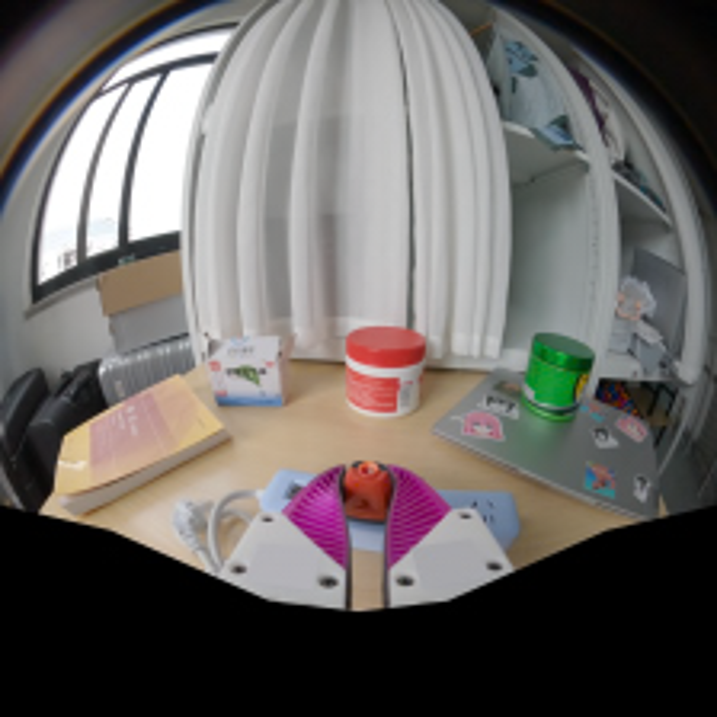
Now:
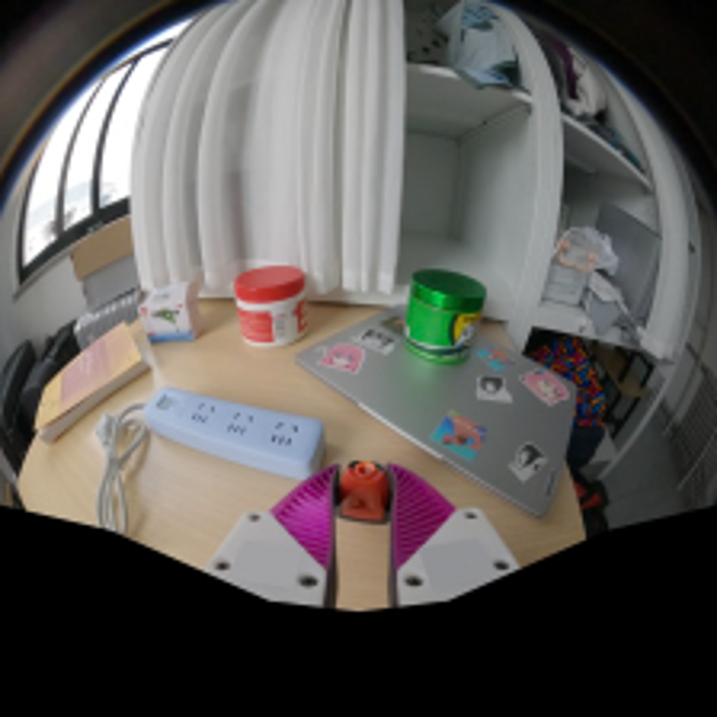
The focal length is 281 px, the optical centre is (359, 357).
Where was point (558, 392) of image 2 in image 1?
[640, 431]
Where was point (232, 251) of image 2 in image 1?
[324, 306]
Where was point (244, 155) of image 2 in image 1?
[338, 197]
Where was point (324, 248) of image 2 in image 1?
[441, 309]
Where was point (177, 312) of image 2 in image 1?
[263, 371]
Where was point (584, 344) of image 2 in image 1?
[625, 387]
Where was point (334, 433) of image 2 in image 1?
hidden
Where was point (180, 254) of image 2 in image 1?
[259, 303]
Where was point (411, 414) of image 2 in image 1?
[562, 471]
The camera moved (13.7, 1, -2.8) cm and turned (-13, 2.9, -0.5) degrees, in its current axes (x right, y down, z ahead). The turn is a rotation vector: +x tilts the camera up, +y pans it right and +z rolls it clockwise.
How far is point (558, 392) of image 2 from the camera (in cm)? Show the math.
Same point in image 1: (640, 431)
Lens distortion: too large to triangulate
Depth by eye ≈ 28.1 cm
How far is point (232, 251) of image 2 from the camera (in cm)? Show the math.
Same point in image 1: (324, 306)
Lens distortion: too large to triangulate
Depth by eye ≈ 39.9 cm
